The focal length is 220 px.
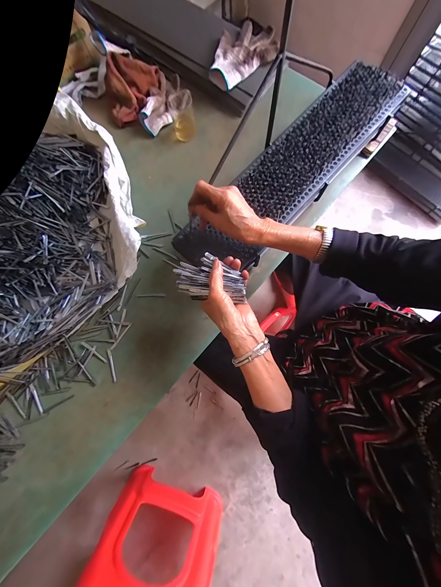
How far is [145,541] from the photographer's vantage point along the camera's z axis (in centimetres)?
84.3

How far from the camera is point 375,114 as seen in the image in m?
0.470

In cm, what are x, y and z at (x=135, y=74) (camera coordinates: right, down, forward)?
(-21.8, -56.1, 56.9)

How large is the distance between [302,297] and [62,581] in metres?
1.413

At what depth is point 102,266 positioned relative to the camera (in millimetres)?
500

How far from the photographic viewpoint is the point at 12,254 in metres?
0.478

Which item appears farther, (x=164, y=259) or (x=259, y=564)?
(x=259, y=564)

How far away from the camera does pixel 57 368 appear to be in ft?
1.526

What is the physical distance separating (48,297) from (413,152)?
1.767 metres

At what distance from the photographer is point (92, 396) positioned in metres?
0.450

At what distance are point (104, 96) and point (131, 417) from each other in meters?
0.837

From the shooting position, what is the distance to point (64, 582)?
2.833ft

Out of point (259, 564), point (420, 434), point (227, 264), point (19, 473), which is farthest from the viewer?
point (259, 564)

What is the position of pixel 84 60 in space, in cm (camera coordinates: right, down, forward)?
(-37.4, -64.3, 61.4)

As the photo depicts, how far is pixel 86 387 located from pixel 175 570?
907mm

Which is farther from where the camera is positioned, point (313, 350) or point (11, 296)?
point (11, 296)

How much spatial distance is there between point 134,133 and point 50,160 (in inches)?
8.56

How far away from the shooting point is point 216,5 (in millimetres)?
1099

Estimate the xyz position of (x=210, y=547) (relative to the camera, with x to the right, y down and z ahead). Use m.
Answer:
(-0.035, 0.863, 0.754)

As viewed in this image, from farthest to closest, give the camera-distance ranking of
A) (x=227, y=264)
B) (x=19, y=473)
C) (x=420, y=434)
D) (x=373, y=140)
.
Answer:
1. (x=373, y=140)
2. (x=19, y=473)
3. (x=227, y=264)
4. (x=420, y=434)

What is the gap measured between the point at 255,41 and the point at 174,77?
22.3 centimetres

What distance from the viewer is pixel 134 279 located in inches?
19.91

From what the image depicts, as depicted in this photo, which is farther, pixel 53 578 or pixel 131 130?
pixel 53 578
